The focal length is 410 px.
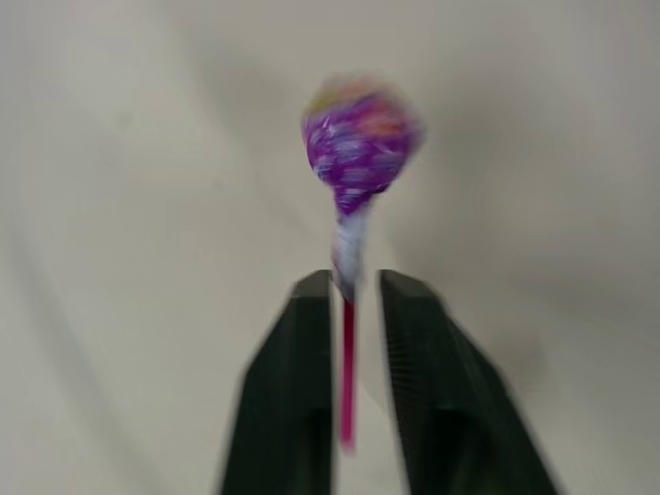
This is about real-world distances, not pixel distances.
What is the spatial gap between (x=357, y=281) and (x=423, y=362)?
0.107ft

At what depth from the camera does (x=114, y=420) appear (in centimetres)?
13.5

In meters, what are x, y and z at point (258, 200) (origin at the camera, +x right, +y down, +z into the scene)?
(-0.021, -0.014, 0.121)

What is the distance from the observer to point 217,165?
0.410 ft

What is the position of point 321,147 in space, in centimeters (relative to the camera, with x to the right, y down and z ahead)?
(-0.2, -2.1, 8.7)

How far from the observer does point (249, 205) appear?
0.122 metres

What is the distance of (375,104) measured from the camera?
0.082m

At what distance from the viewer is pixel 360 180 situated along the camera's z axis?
86mm

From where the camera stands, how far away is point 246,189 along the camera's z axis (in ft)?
0.400

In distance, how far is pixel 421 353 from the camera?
0.224ft

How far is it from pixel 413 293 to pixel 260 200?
58 mm

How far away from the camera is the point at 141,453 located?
0.128 m

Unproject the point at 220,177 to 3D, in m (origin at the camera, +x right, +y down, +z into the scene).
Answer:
(-0.034, -0.022, 0.125)

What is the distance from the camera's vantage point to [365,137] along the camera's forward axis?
8.3cm

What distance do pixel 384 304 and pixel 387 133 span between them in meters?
0.036
